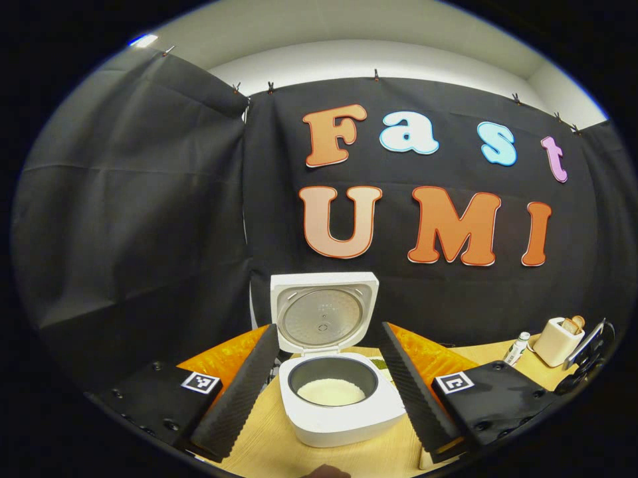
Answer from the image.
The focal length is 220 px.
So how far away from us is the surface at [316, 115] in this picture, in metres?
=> It's roughly 0.806 m from the lens.
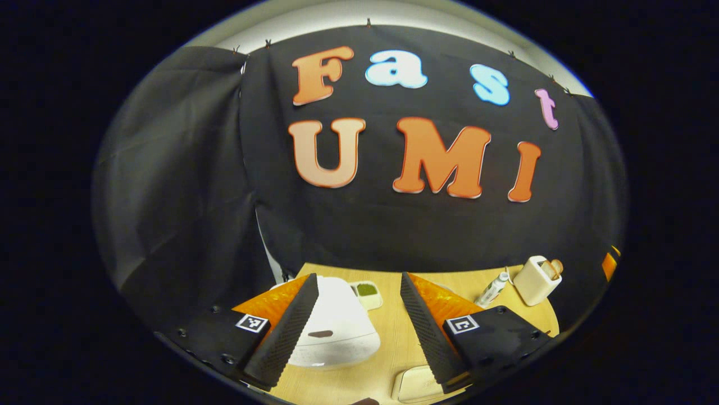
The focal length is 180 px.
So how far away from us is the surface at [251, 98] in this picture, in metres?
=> It's roughly 0.616 m from the lens.
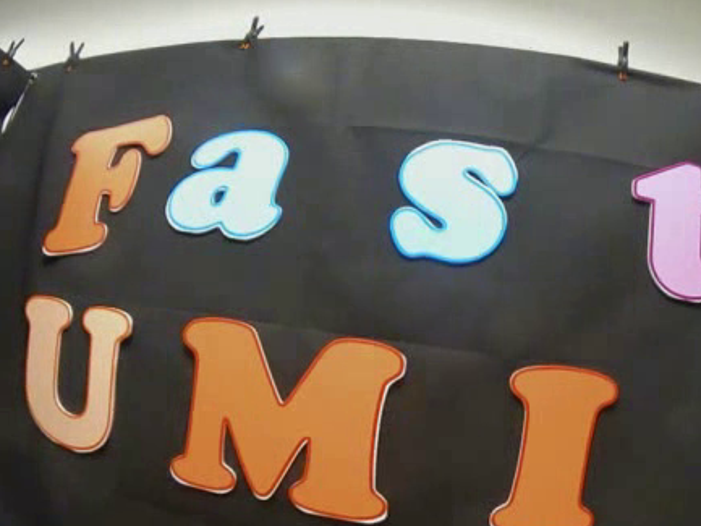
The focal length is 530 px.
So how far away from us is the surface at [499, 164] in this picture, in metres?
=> It's roughly 0.832 m from the lens.
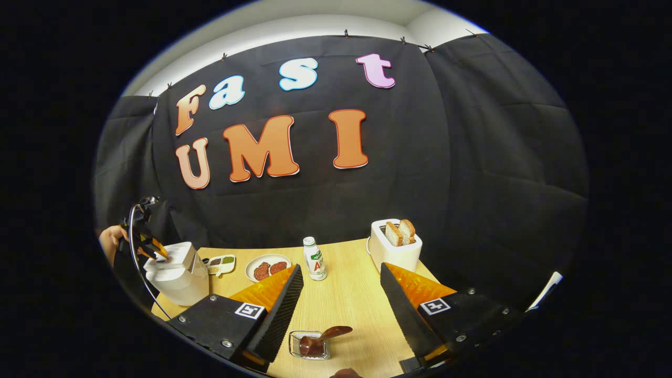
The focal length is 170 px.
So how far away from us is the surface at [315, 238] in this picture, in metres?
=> It's roughly 0.839 m from the lens.
